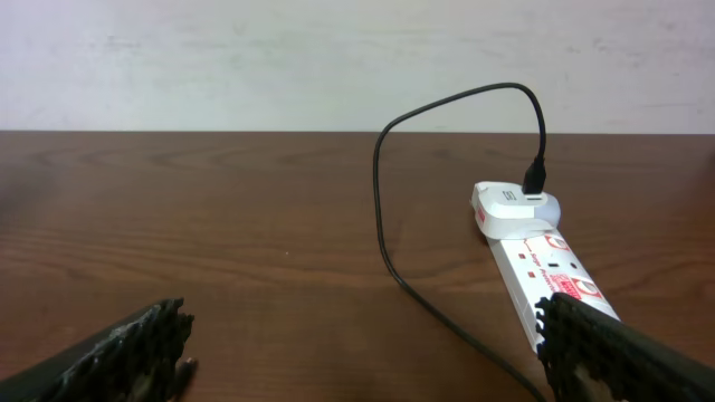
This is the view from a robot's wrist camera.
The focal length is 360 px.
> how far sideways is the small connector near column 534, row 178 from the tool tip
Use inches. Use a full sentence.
I need to move sideways to line up with the small connector near column 534, row 178, and the move is 6.4 inches to the right.
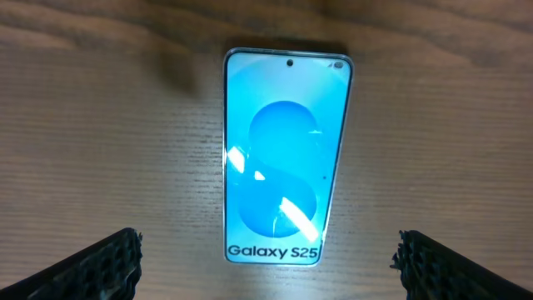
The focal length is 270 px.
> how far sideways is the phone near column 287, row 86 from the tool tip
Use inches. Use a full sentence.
I need to move sideways to line up with the phone near column 287, row 86, and the move is 0.4 inches to the right.
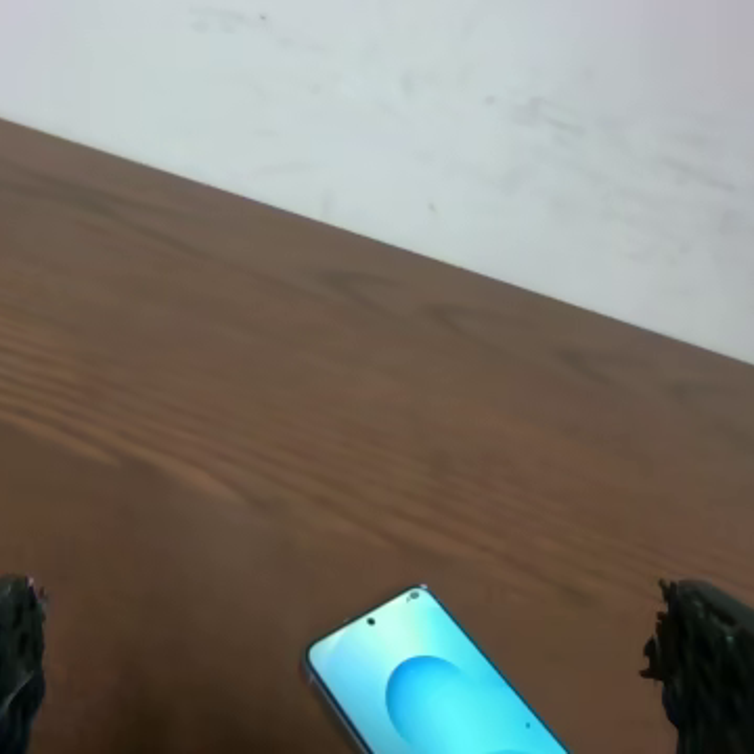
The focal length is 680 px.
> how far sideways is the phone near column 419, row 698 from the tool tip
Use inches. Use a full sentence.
I need to move sideways to line up with the phone near column 419, row 698, and the move is 1.1 inches to the right.
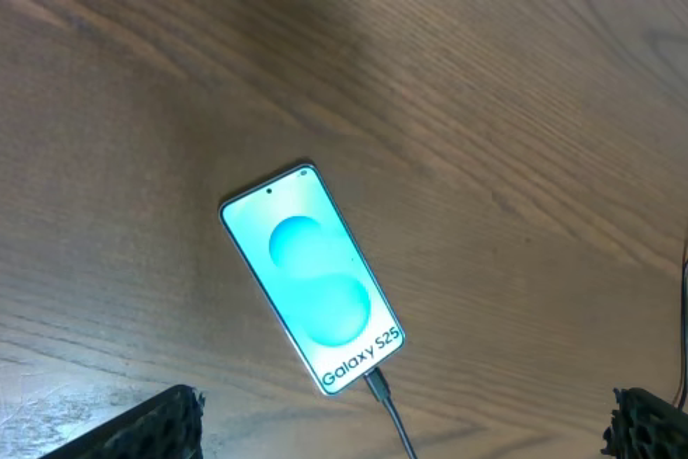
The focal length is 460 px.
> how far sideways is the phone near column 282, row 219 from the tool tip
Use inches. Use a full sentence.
I need to move sideways to line up with the phone near column 282, row 219, and the move is 3.1 inches to the left.
